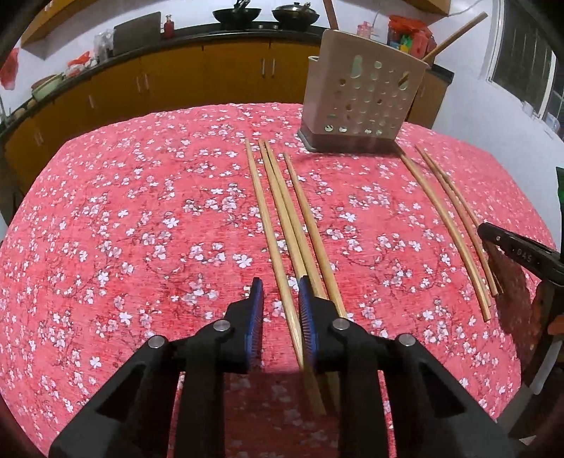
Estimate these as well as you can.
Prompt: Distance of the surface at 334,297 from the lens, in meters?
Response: The camera is 0.132 meters from the surface at 334,297.

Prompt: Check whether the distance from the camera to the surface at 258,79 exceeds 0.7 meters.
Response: yes

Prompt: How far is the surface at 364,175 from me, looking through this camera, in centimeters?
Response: Roughly 22.1 centimeters from the viewpoint.

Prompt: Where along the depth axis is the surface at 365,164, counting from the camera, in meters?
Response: Its depth is about 0.236 meters.

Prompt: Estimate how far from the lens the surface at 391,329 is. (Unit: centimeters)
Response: Around 12.1 centimeters.

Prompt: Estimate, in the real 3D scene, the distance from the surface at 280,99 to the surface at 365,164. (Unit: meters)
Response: roughly 1.226 meters

